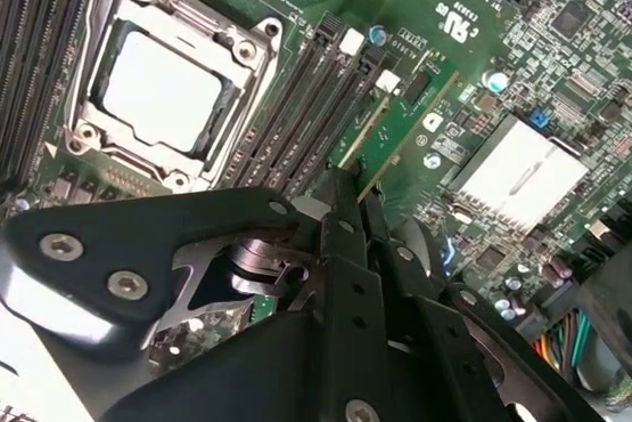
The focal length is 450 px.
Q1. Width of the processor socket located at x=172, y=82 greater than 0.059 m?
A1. Yes.

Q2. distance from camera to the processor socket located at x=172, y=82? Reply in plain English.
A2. The picture puts the processor socket located at x=172, y=82 at a depth of 0.192 m.

